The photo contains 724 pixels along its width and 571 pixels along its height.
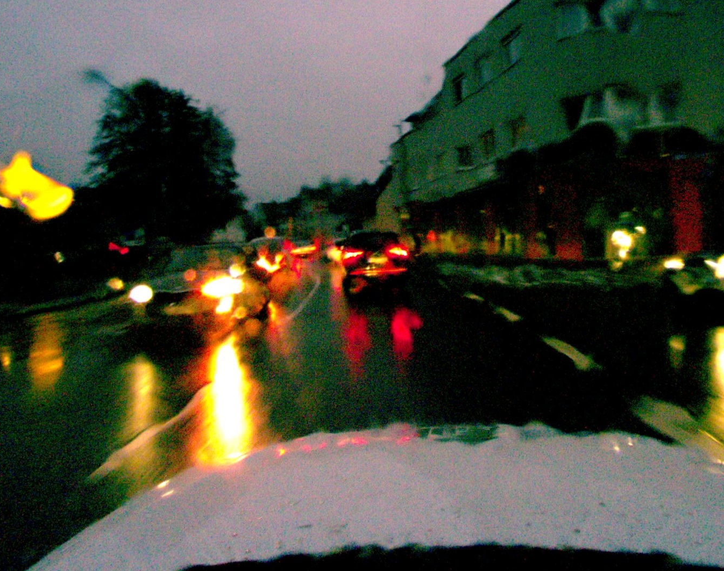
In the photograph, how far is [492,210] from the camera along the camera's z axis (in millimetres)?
23214

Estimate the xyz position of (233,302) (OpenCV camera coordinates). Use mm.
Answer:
(-2091, 251, 9439)

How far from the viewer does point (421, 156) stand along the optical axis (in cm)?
3328

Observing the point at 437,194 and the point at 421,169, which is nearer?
the point at 437,194

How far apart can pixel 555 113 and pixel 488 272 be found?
6699 mm

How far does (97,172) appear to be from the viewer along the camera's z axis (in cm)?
4712

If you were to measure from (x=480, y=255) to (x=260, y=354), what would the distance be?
65.8ft

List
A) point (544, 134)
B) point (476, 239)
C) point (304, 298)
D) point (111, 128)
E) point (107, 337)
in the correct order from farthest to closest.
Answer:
point (111, 128) > point (476, 239) > point (544, 134) > point (304, 298) > point (107, 337)

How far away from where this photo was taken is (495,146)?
21915mm

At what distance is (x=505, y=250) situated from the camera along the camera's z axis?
878 inches

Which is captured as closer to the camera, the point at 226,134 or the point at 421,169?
the point at 421,169

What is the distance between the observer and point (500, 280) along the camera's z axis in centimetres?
1440

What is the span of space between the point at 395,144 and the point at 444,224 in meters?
11.2

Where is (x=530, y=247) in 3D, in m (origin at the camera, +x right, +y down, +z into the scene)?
(6.74, -1.44, 19.91)

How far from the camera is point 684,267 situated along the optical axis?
8719 millimetres

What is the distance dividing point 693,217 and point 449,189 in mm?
14391

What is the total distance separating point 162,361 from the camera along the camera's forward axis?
9.11 m

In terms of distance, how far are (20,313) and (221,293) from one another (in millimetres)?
8335

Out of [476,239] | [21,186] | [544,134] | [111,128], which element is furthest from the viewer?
[111,128]

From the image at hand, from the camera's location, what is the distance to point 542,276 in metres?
14.2

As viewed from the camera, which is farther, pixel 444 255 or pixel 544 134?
pixel 444 255

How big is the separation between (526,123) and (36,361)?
1683 cm

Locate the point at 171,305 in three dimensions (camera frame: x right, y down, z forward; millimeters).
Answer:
(-2992, 279, 9234)
